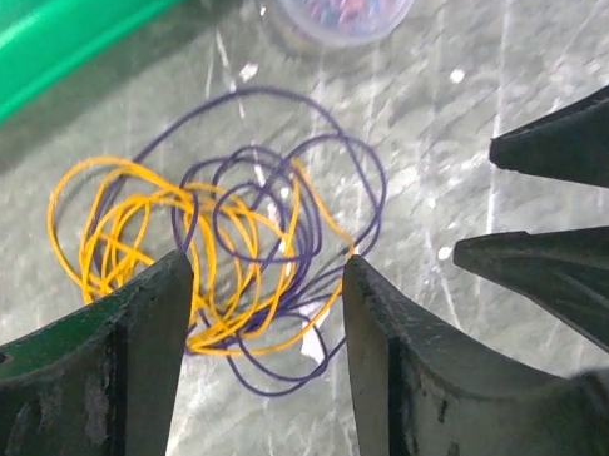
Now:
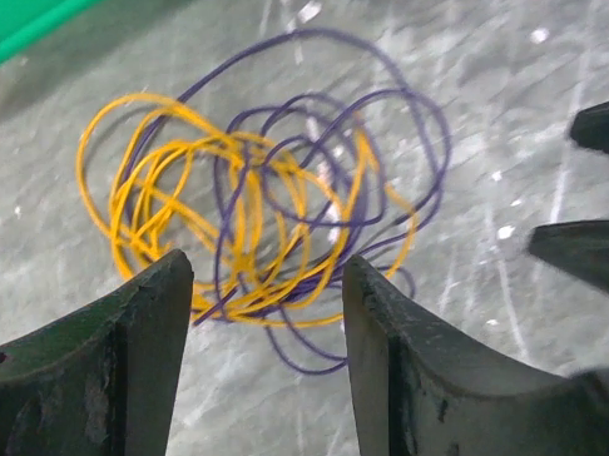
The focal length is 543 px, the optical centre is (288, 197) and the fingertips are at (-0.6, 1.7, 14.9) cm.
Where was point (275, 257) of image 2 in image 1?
[233, 293]
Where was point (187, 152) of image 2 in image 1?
[145, 205]
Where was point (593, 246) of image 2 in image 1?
[499, 255]
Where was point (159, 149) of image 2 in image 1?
[121, 204]
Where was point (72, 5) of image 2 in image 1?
[36, 86]
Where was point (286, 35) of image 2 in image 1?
[229, 94]
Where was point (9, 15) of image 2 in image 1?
out of view
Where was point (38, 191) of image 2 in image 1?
[14, 249]
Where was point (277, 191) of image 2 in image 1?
[230, 233]
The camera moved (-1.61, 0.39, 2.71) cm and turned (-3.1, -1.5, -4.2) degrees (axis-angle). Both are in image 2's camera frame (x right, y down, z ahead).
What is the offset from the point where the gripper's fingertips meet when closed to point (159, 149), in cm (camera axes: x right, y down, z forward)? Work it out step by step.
Same point in image 1: (121, 204)
Lens distortion: small
Corrected for the turn = (121, 204) rotated by (3.1, 1.5, 4.2) degrees = (137, 163)
Parallax in x = 137 - 159 = -22 px
Pixels from centre = 137 - 288 = -151 px
Depth = (focal length * move right - pixels from centre * move ahead) / parallax = (543 * (-1.61) - (-151) * 2.71) / (-22) = (-874.23 - (-409.21)) / (-22) = -465.02 / (-22) = 21.1 cm
Right of the camera = (x - centre x) * depth / focal length = (159 - 288) * 21.1 / 543 = -5.0 cm
Down from the camera = (y - centre y) * depth / focal length = (149 - 197) * 21.1 / 543 = -1.9 cm
From the fingertips = (right, down, depth) - fingertips = (-5.0, -1.9, 21.1) - (-0.6, 1.7, 14.9) = (-4.4, -3.6, 6.2) cm
Between the fingers? no
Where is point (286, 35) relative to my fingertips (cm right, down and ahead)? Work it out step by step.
Same point in image 1: (229, 94)
Lens distortion: small
Corrected for the turn = (229, 94) rotated by (3.1, 1.5, 4.2) degrees = (252, 60)
Parallax in x = 252 - 286 = -34 px
Pixels from centre = 252 - 288 = -36 px
Depth = (focal length * move right - pixels from centre * move ahead) / parallax = (543 * (-1.61) - (-36) * 2.71) / (-34) = (-874.23 - (-97.56)) / (-34) = -776.67 / (-34) = 22.8 cm
Right of the camera = (x - centre x) * depth / focal length = (286 - 288) * 22.8 / 543 = -0.1 cm
Down from the camera = (y - centre y) * depth / focal length = (35 - 197) * 22.8 / 543 = -6.8 cm
From the fingertips = (right, down, depth) - fingertips = (-0.1, -6.8, 22.8) - (-0.6, 1.7, 14.9) = (0.5, -8.5, 7.9) cm
Between the fingers? no
